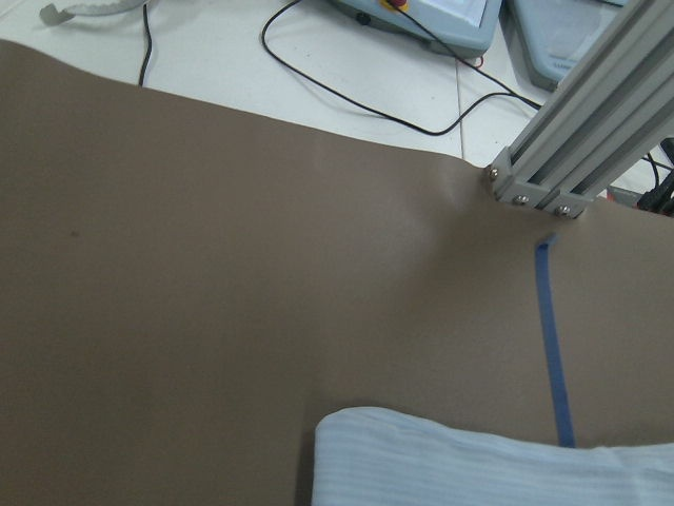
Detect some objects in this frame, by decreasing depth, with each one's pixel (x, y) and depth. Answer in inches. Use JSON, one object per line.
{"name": "gray plastic case", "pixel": [555, 34], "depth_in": 24.6}
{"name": "gray plastic case", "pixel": [468, 41], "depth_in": 22.4}
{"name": "blue tape strip", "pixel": [566, 434], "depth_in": 10.6}
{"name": "white cloth", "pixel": [364, 456], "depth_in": 9.1}

